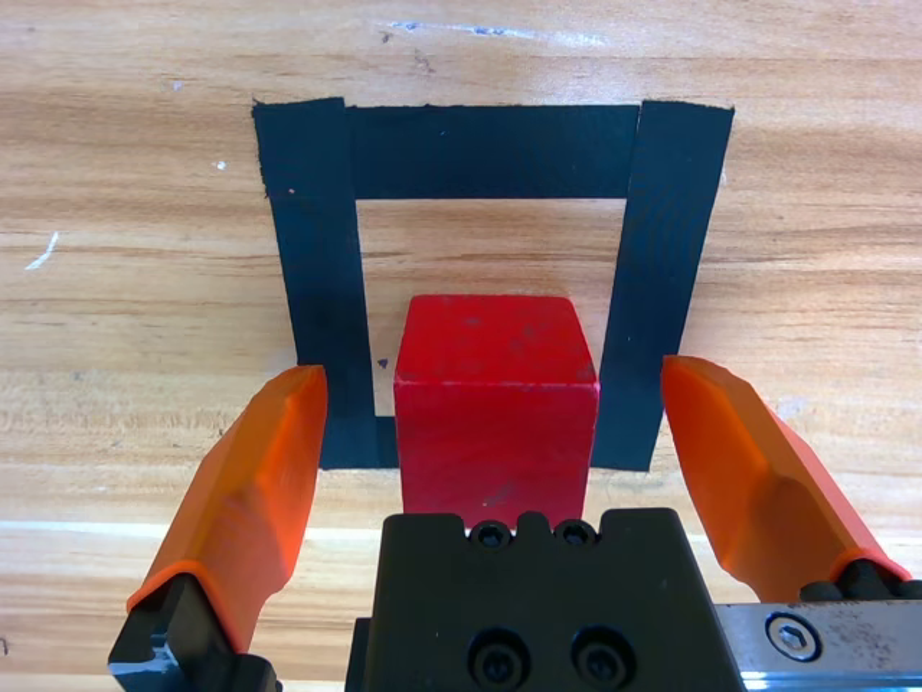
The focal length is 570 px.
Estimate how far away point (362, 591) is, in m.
0.203
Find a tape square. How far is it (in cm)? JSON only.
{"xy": [316, 276], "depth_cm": 14.0}
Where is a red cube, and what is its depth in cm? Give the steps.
Location: (497, 407)
Opposite edges: (394, 408), (596, 412)
Size in the image = sqrt((596 - 394)^2 + (412 - 408)^2) = 202 px
Physical size: about 3.8 cm
Distance = focal length * physical size / size in the image = 570 * 3.8 / 202 = 10.7 cm
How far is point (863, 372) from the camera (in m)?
0.152
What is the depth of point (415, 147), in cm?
12.4
